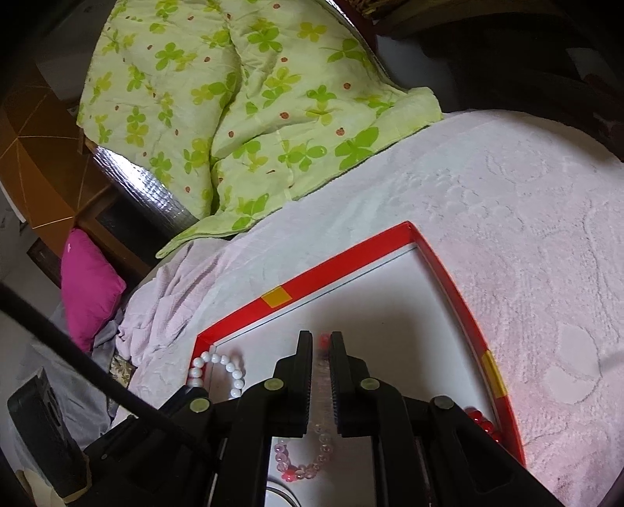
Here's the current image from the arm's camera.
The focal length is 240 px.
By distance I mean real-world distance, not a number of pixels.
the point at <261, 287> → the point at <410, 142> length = 316 mm.
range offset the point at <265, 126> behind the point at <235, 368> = 274 mm.
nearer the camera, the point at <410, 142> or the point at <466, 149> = The point at <466, 149>.
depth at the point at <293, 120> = 471 mm.
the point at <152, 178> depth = 685 mm.
